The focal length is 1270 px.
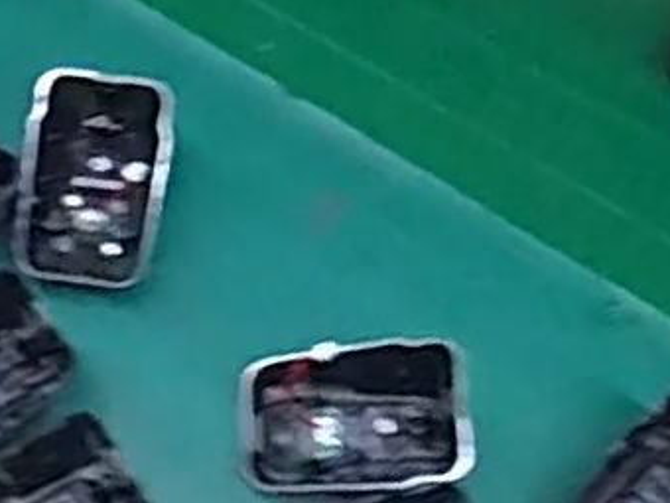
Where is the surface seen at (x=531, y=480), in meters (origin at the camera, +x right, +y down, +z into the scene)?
(0.062, 0.072, 0.419)

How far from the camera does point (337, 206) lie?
45.5 centimetres

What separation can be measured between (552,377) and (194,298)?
12.3 cm

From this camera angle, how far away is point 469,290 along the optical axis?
1.467 feet

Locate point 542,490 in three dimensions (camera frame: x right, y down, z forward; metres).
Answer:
(0.064, 0.075, 0.414)

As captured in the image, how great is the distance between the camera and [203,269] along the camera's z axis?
1.443 feet

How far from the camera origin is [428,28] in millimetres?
501

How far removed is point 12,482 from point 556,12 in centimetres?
27.6

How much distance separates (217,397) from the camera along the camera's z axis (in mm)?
420

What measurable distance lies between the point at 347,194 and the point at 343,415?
86 millimetres

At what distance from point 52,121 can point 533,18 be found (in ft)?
0.65

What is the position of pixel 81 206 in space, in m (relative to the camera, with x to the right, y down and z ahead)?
(-0.086, -0.015, 0.428)

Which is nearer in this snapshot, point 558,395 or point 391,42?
point 558,395

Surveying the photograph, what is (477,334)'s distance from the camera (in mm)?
440

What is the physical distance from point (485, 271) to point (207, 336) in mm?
100

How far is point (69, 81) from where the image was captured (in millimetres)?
415

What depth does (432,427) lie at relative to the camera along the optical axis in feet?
1.34

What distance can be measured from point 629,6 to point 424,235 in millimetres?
134

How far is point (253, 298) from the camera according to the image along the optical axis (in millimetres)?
439

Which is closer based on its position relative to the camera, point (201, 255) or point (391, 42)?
point (201, 255)

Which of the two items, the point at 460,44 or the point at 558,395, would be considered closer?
the point at 558,395
